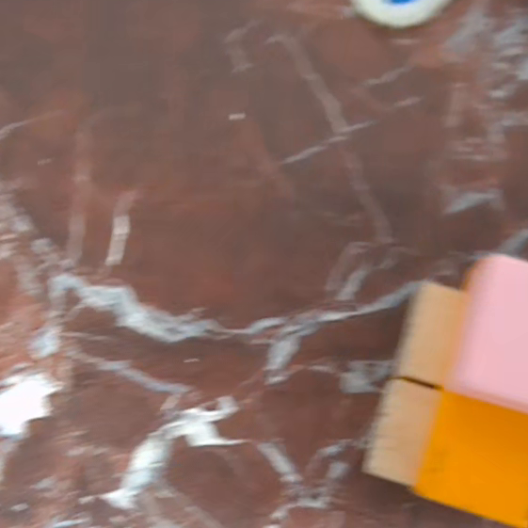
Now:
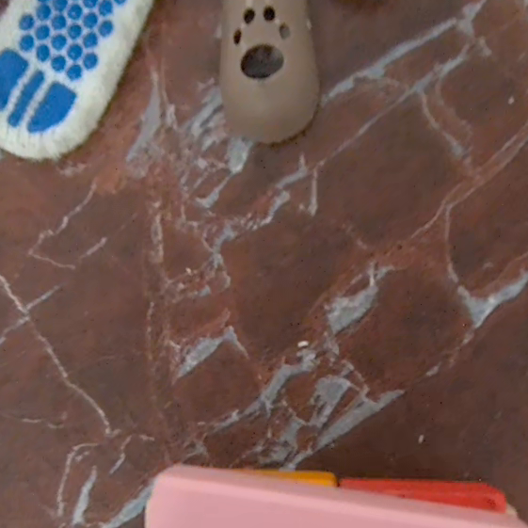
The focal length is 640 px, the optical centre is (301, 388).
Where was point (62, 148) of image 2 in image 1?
[406, 21]
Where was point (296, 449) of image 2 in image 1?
hidden
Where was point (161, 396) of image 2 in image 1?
[429, 224]
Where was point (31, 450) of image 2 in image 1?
[322, 235]
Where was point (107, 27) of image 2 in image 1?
out of view
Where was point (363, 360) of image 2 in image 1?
out of view
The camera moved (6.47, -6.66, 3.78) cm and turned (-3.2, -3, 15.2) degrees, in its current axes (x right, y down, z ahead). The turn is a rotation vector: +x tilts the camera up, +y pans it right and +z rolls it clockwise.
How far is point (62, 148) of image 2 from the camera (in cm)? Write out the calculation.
Same point in image 1: (406, 21)
Lens distortion: small, but non-square pixels can throw off triangulation
Estimated depth ≈ 14.3 cm
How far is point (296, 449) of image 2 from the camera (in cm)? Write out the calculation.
Same point in image 1: hidden, so can't triangulate
Estimated depth ≈ 14.3 cm
